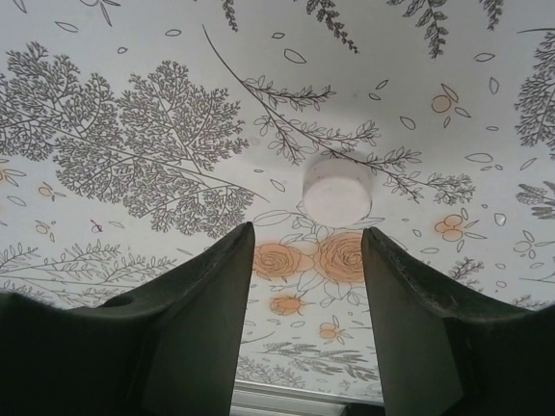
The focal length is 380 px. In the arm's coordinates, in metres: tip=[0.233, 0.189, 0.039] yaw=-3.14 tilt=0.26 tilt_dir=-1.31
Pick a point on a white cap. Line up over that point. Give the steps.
White cap: at (337, 190)
Where the gripper would land: (309, 205)
Gap right in the picture ≈ 0.012 m
Gap up in the picture ≈ 0.008 m
Picture right, in the arm's axes = (cos(yaw), sin(yaw)) = (cos(-3.14), sin(-3.14)) = (-1.000, -0.002)
Picture up, in the arm's axes = (-sin(yaw), cos(yaw)) = (0.002, -1.000)
Move = gap right × picture right + gap up × picture up = 0.012 × (-1.000, -0.002) + 0.008 × (0.002, -1.000) = (-0.012, -0.008) m
New position = tip + move = (0.233, 0.189) + (-0.012, -0.008) = (0.221, 0.181) m
Distance to move = √((-0.012)² + (-0.008)²) = 0.014 m
Lined up before moving (within 0.02 m)? 0.014 < 0.02, so yes
